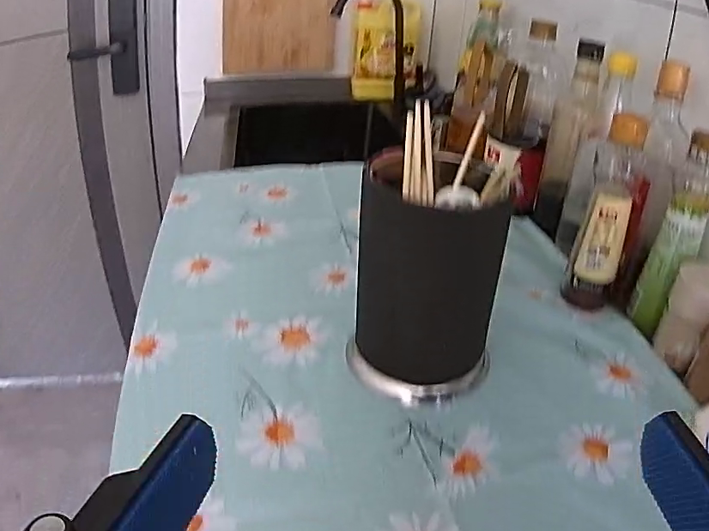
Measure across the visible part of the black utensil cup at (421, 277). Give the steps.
Actual size ~ 9.9 cm
Edge pixels: (358, 267), (495, 290)
Size in pixels = sqrt((495 - 358)**2 + (290 - 267)**2) = 139 px
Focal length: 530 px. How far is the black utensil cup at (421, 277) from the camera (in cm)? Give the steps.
Distance from the camera = focal length * actual size / size in pixels = 530 * 9.9 / 139 = 37.7 cm
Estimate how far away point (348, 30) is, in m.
1.124
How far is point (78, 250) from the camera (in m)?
1.200
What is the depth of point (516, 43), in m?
0.687
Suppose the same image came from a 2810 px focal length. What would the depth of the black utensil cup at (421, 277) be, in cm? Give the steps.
Distance from the camera = focal length * actual size / size in pixels = 2810 * 9.9 / 139 = 200.1 cm
